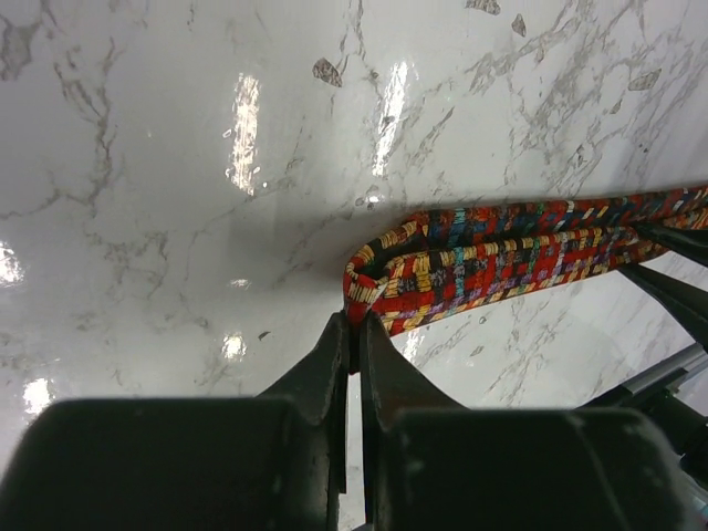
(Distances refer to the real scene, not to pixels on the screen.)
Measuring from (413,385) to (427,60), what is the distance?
0.108 meters

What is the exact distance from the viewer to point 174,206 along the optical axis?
0.120m

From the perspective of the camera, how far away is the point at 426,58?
0.464 feet

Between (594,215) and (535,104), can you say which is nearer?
(535,104)

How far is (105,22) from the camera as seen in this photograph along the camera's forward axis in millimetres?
93

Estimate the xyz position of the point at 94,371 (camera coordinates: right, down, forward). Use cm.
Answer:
(-8.1, 3.2, 13.1)

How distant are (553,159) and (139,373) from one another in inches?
7.78

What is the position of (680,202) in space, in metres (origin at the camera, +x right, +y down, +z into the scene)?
(0.221, -0.044, 0.296)

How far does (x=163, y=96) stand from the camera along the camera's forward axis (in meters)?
0.106

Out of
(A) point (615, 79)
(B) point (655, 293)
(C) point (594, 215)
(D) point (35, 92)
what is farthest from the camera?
(B) point (655, 293)

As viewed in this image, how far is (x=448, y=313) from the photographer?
0.184 m

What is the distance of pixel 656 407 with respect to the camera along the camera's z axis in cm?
57.8

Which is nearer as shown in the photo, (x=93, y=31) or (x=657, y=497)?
(x=657, y=497)

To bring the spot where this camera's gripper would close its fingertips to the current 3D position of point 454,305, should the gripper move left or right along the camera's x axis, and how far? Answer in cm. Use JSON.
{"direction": "right", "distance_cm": 4.1}

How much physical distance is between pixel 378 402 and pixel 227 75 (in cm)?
9.0

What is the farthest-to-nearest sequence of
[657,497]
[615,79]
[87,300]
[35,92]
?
1. [615,79]
2. [87,300]
3. [35,92]
4. [657,497]

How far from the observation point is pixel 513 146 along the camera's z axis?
18.7 cm

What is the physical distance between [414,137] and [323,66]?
0.044 meters

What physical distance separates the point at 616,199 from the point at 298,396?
0.800 ft

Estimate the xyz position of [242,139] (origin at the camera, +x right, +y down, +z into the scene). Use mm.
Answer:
(-33, -36, 122)

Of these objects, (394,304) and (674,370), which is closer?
(394,304)

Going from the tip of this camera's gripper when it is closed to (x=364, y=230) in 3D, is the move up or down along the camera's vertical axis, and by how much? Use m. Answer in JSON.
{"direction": "up", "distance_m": 0.032}

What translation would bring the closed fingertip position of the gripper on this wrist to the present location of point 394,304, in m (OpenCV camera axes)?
(0.014, -0.005, 0.006)

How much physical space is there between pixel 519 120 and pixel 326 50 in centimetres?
9.6

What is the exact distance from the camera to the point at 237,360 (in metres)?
0.161

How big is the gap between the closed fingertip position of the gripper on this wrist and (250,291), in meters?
0.037

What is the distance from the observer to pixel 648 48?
0.674 feet
